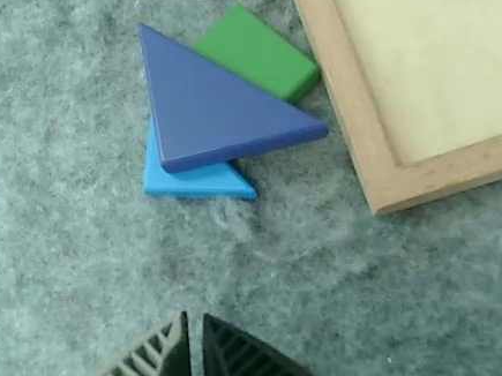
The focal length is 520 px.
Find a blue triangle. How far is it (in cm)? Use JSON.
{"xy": [214, 117], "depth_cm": 14.2}
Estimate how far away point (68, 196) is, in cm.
16.7
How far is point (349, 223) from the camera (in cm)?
14.9
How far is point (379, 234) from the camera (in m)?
0.146
